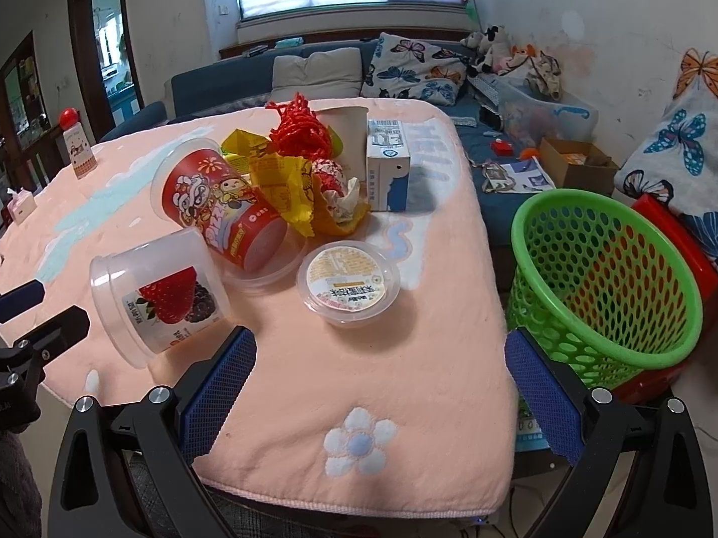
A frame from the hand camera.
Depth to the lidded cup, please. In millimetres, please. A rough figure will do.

212

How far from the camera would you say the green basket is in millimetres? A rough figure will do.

396

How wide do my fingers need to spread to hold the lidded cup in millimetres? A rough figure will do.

69

